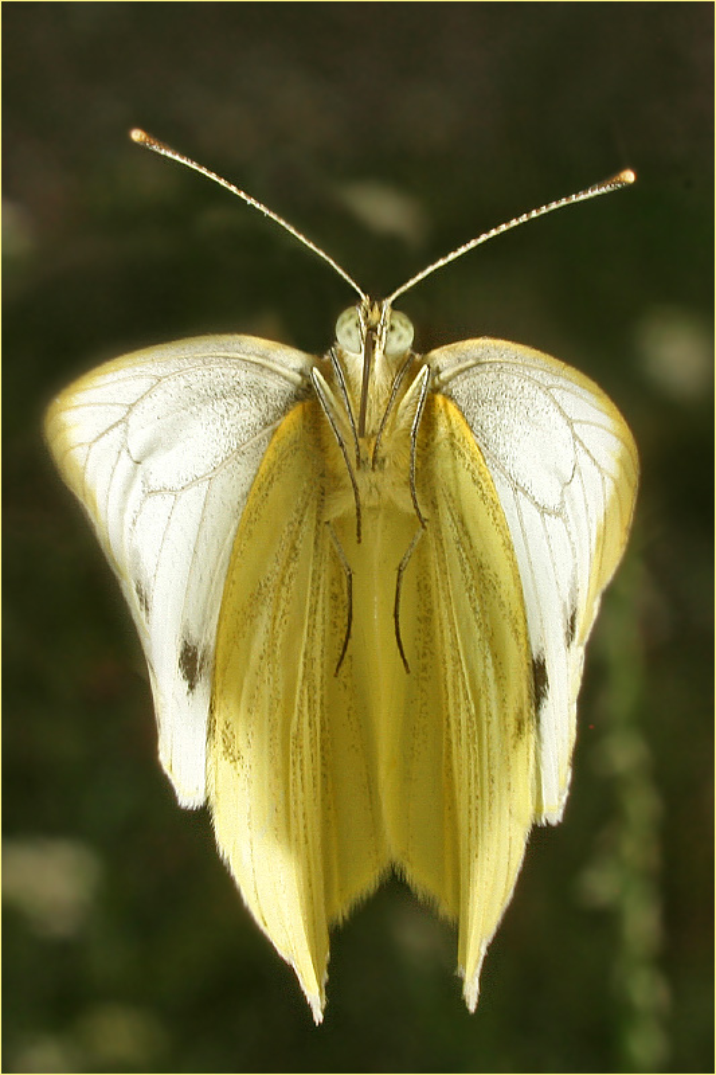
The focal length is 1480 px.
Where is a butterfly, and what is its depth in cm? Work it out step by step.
Location: (355, 594)
Edge pixels: (261, 204), (469, 1004)
Size in pixels = √((469 - 261)² + (1004 - 204)²) = 827 px
Real size ≈ 3.4 cm
Distance from the camera = focal length × real size / size in pixels = 1480 × 3.4 / 827 = 6.1 cm
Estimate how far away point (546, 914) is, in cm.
7.9
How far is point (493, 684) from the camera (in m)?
0.06
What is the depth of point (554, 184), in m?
0.08
